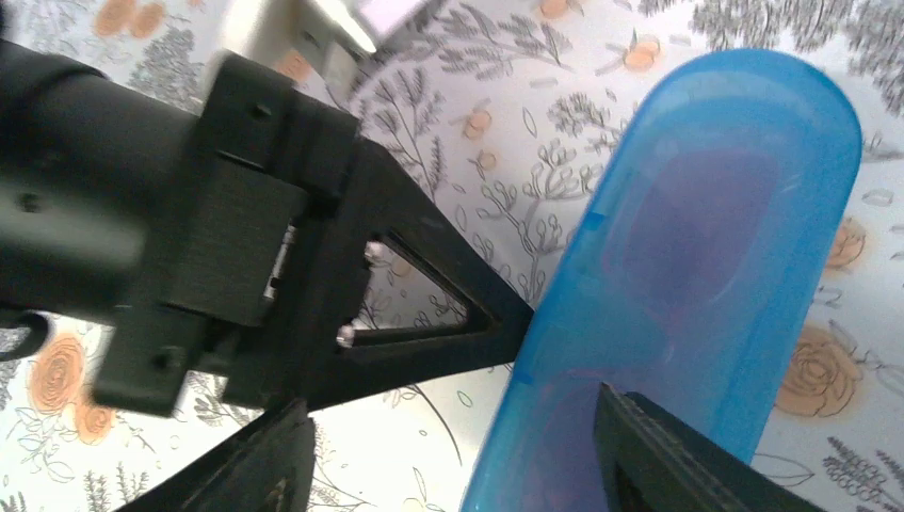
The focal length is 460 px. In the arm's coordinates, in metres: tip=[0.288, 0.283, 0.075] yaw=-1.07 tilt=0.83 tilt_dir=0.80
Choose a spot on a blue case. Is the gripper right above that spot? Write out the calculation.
Blue case: pixel (673, 309)
Where the gripper would land: (504, 423)
Offset right in the picture ≈ 0.048 m
Offset up in the picture ≈ 0.030 m
Picture right, in the arm's axes = (cos(yaw), sin(yaw)) = (cos(-1.07), sin(-1.07)) = (0.480, -0.877)
Picture up, in the arm's axes = (-sin(yaw), cos(yaw)) = (0.877, 0.480)
Move = offset right × picture right + offset up × picture up = 0.048 × (0.480, -0.877) + 0.030 × (0.877, 0.480) = (0.049, -0.028) m
Goal = tip + move = (0.288, 0.283) + (0.049, -0.028) = (0.337, 0.255) m
Length of the move = √(0.049² + (-0.028)²) = 0.056 m
Lined up (within 0.02 m)? 0.056 ≥ 0.02, so no
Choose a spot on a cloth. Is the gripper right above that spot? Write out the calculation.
Cloth: pixel (497, 107)
Where the gripper would land: (504, 423)
Offset right in the picture ≈ -0.005 m
Offset up in the picture ≈ 0.126 m
Picture right, in the arm's axes = (cos(yaw), sin(yaw)) = (cos(-1.07), sin(-1.07)) = (0.480, -0.877)
Picture up, in the arm's axes = (-sin(yaw), cos(yaw)) = (0.877, 0.480)
Move = offset right × picture right + offset up × picture up = -0.005 × (0.480, -0.877) + 0.126 × (0.877, 0.480) = (0.108, 0.065) m
Goal = tip + move = (0.288, 0.283) + (0.108, 0.065) = (0.396, 0.348) m
Length of the move = √(0.108² + 0.065²) = 0.126 m
Lined up (within 0.02 m)? 0.126 ≥ 0.02, so no
